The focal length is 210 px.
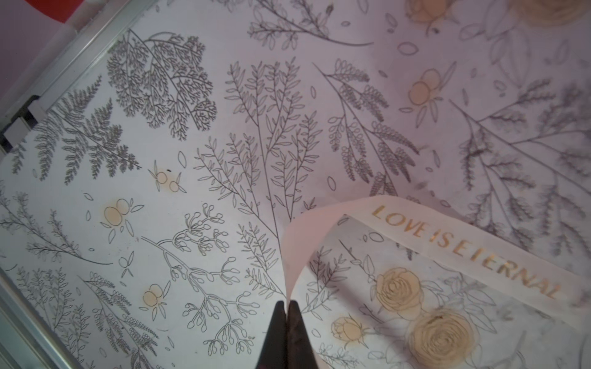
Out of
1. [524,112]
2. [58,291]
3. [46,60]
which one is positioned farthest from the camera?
[58,291]

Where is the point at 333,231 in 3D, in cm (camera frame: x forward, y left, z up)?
(12.2, -2.8, -2.1)

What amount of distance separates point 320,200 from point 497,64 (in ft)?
0.349

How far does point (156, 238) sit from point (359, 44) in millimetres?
159

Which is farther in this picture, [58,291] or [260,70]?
[58,291]

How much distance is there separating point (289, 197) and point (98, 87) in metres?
0.129

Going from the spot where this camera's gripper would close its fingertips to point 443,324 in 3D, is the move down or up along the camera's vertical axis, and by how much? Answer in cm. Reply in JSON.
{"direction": "down", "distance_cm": 2.4}

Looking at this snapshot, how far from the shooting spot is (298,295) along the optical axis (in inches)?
5.15

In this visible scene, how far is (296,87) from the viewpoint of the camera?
11.1 centimetres

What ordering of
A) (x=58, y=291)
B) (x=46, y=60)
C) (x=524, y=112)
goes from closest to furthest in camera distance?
(x=524, y=112) → (x=46, y=60) → (x=58, y=291)

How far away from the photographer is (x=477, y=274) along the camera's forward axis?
4.65 inches

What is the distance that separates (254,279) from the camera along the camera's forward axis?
0.433 feet

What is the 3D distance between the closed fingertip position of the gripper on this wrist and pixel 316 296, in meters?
0.042

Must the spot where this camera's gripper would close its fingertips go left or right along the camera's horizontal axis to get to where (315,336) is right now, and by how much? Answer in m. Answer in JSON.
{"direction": "right", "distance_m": 0.020}

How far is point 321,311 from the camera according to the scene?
0.131m

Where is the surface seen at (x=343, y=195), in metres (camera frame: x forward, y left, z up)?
(0.118, -0.033, -0.001)

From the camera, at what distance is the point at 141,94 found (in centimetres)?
12.0

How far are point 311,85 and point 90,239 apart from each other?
16.9 centimetres

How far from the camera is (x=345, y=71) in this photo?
0.108m

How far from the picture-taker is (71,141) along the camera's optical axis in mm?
129

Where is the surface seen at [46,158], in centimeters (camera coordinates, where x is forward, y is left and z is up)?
(13.2, 15.4, 2.1)

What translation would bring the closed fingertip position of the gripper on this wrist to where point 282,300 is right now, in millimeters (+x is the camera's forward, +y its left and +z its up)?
(38, 2, -13)

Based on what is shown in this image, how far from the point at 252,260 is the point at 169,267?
57 mm

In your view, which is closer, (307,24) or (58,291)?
(307,24)

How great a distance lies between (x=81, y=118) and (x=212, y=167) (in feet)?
0.282

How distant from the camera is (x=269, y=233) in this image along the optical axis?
4.97 inches
